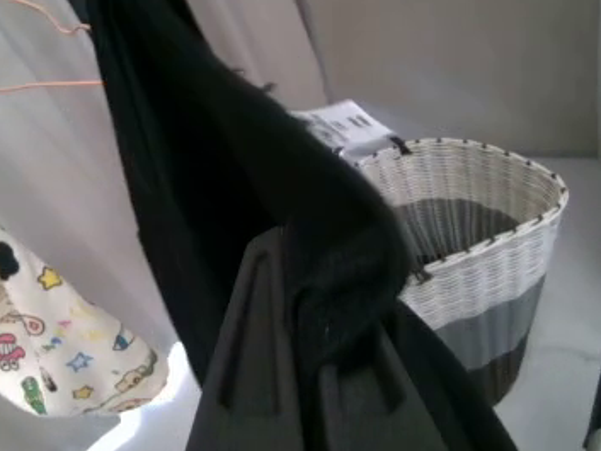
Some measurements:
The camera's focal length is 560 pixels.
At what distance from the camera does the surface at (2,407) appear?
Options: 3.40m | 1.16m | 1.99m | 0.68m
1.16m

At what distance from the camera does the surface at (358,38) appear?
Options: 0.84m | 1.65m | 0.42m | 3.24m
1.65m

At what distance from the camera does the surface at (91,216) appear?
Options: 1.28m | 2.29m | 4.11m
1.28m

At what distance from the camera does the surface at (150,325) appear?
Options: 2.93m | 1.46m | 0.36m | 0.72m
1.46m

